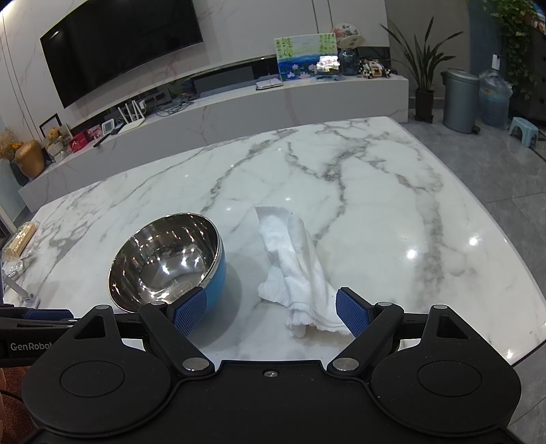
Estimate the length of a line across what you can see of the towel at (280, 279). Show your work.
Real size ≈ 6.9 cm
Edges: (258, 290), (319, 262)
Apparent size = √((319 − 258)² + (290 − 262)²) = 67 px
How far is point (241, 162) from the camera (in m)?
0.483
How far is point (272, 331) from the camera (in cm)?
23.0
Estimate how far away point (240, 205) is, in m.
0.382
